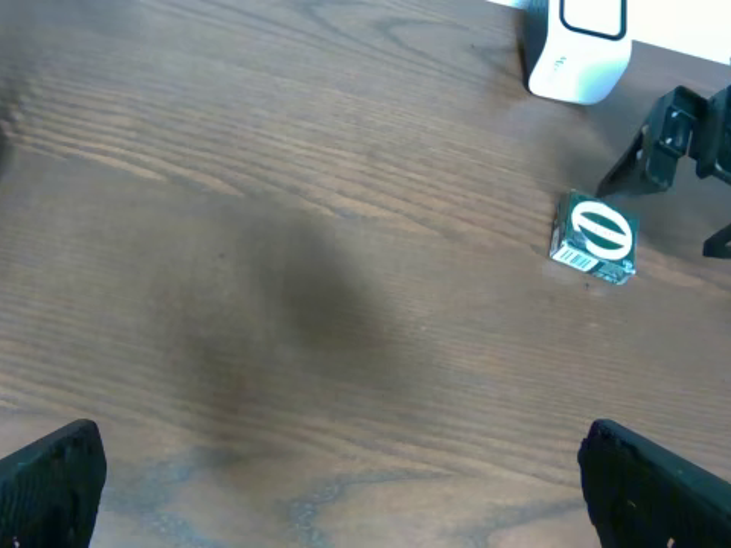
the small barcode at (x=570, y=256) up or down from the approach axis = Down.
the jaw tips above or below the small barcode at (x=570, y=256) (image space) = Below.
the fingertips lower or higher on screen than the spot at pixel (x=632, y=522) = Higher.
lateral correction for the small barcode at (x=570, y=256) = 19.1cm to the right.
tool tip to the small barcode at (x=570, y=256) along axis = 30.3cm.
